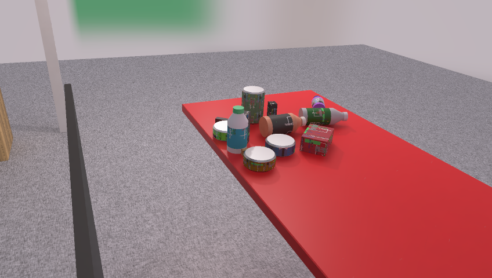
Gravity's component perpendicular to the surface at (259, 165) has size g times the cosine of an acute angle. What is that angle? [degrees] Approx. 89 degrees.
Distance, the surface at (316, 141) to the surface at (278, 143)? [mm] Approx. 106 millimeters.
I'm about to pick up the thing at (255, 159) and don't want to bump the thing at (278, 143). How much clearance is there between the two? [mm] Approx. 20 millimeters.
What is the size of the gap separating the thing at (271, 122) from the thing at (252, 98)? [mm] Approx. 55 millimeters.
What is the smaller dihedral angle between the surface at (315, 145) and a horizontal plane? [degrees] Approx. 90 degrees.
